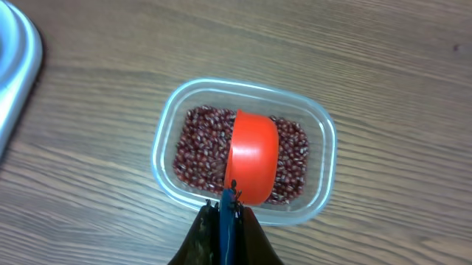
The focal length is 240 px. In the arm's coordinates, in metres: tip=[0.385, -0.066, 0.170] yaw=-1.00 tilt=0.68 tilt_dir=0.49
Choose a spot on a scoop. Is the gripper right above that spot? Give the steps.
Scoop: pixel (251, 168)
Going straight down, the gripper lands at: (233, 219)
Offset right in the image ~ 0.012 m
Offset up in the image ~ 0.023 m
Image right, in the arm's axes = (cos(yaw), sin(yaw)) = (cos(-1.00), sin(-1.00)) = (0.540, -0.841)
Image up, in the arm's axes = (-sin(yaw), cos(yaw)) = (0.841, 0.540)
Move = offset right * image right + offset up * image up = 0.012 * (0.540, -0.841) + 0.023 * (0.841, 0.540) = (0.026, 0.002) m
Goal = tip + move = (0.385, -0.066) + (0.026, 0.002) = (0.411, -0.064) m
Length of the move = sqrt(0.026**2 + 0.002**2) = 0.026 m
Lined up (within 0.02 m)? 0.026 >= 0.02, so no
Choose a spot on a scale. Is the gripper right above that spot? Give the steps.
Scale: pixel (20, 40)
Going straight down, the gripper lands at: (233, 219)
Offset right in the image ~ -0.233 m
Offset up in the image ~ 0.172 m
Image right, in the arm's axes = (cos(yaw), sin(yaw)) = (cos(-1.00), sin(-1.00)) = (0.540, -0.841)
Image up, in the arm's axes = (-sin(yaw), cos(yaw)) = (0.841, 0.540)
Move = offset right * image right + offset up * image up = -0.233 * (0.540, -0.841) + 0.172 * (0.841, 0.540) = (0.019, 0.289) m
Goal = tip + move = (0.385, -0.066) + (0.019, 0.289) = (0.404, 0.223) m
Length of the move = sqrt(0.019**2 + 0.289**2) = 0.290 m
Lined up (within 0.02 m)? 0.290 >= 0.02, so no
